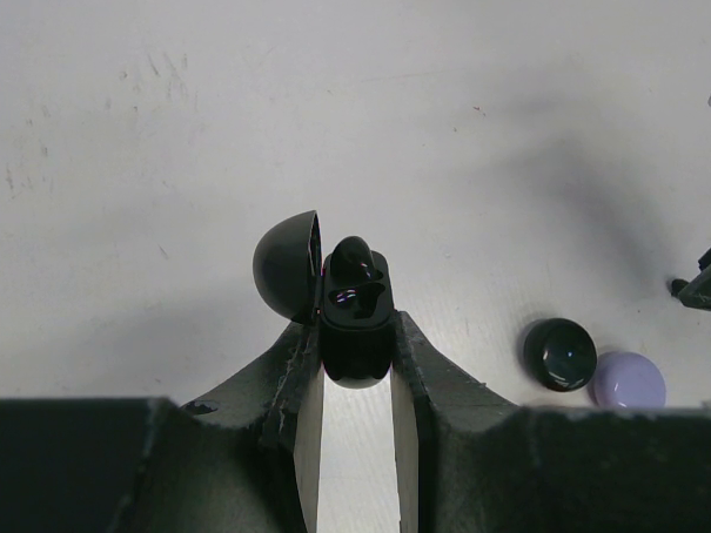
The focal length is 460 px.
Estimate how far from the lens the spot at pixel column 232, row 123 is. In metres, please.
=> 0.306 metres
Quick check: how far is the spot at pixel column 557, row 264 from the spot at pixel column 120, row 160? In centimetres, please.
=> 30.4 centimetres
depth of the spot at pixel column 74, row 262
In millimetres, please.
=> 267 millimetres
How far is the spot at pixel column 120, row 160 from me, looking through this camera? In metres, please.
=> 0.285 metres
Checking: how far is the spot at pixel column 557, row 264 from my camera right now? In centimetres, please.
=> 33.4 centimetres
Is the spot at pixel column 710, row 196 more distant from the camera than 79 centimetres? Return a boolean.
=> false
